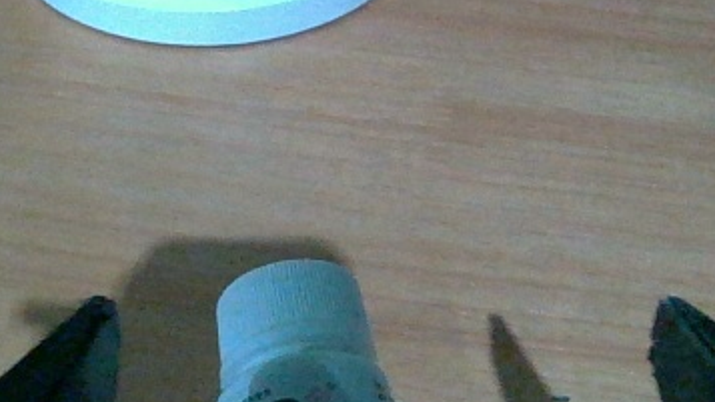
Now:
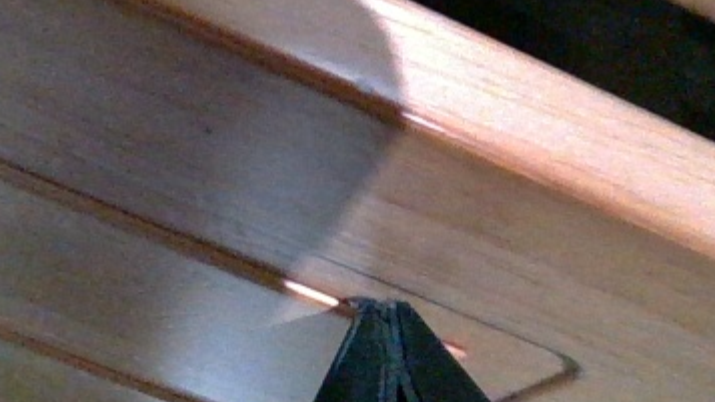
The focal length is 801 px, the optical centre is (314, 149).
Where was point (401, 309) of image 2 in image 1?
on the gripper
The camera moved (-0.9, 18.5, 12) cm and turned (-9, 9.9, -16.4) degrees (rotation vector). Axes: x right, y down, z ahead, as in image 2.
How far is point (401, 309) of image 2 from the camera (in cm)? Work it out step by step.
Same point in image 1: it moves with the camera, so can't triangulate
Depth by eye ≈ 8.6 cm
